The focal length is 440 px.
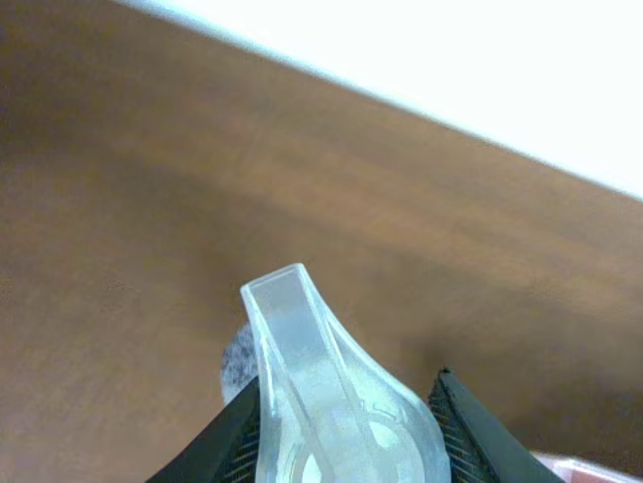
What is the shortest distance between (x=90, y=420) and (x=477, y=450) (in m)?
0.298

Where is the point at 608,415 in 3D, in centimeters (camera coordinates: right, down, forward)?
(23.4, 14.1, 33.2)

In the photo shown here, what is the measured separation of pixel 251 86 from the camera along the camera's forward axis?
0.406 meters

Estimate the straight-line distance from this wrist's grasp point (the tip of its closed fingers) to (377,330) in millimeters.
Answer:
246

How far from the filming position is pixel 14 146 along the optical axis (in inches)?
13.90

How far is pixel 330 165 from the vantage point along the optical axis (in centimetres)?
38.6

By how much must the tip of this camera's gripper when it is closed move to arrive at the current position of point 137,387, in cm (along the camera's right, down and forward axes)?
(-13.0, 6.4, 20.6)

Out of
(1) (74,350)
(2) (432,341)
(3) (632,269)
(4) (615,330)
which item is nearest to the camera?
(1) (74,350)

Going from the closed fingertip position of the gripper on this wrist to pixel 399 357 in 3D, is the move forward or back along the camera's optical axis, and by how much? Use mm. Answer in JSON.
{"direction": "forward", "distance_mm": 234}

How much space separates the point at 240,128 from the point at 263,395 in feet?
1.093

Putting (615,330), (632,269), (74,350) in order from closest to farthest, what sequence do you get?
(74,350), (615,330), (632,269)

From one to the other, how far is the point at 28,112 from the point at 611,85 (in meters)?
0.467

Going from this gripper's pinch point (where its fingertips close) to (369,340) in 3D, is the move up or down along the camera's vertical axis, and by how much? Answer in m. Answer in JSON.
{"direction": "down", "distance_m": 0.042}

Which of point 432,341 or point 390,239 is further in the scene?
point 390,239

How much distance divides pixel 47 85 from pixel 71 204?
0.375 feet

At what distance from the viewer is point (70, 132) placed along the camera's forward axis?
0.364 metres

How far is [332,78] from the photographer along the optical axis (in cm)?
42.0

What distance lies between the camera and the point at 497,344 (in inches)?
13.51

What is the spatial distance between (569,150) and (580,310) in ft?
0.507

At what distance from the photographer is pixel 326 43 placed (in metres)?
0.385

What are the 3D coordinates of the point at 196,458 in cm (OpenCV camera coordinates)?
(-1.7, 3.0, 6.2)

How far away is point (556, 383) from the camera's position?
13.24 inches

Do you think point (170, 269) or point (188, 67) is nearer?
point (170, 269)

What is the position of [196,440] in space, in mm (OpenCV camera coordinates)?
(-19, 30, 68)

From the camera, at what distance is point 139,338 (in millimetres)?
312

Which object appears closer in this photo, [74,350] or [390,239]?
[74,350]

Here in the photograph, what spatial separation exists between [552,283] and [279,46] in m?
0.329
